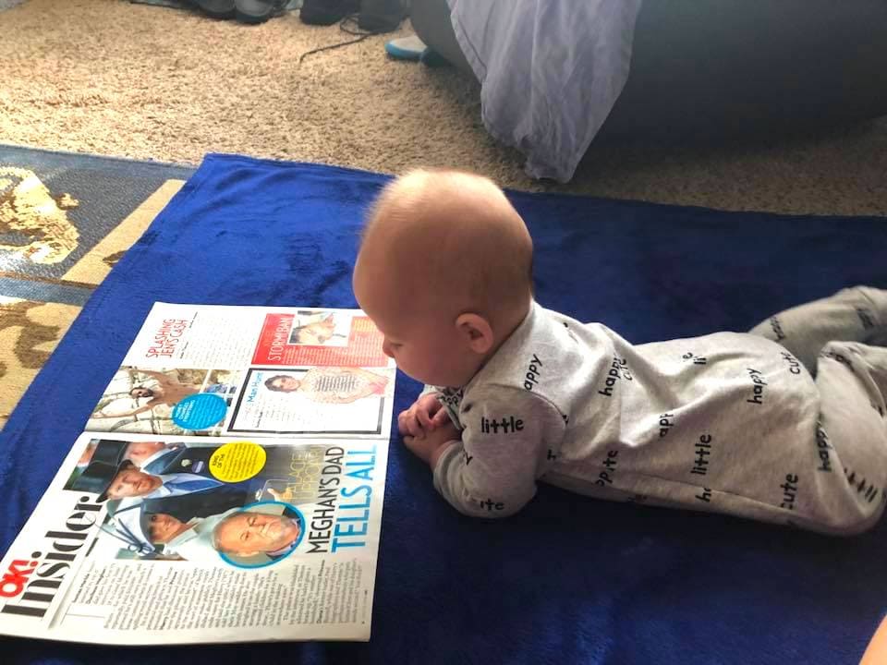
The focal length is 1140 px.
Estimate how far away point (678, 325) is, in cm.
113.9
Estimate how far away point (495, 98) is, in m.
1.36
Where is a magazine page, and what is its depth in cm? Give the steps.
Position in the image: (251, 375)
Opposite edges: (110, 380), (393, 372)
Size in the image = √((393 - 110)² + (380 - 372)²) = 283 px
Actual size ≈ 26.0 cm
Depth = focal length · actual size / size in the image = 1140 · 26.0 / 283 = 104.7 cm
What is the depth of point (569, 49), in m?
1.26
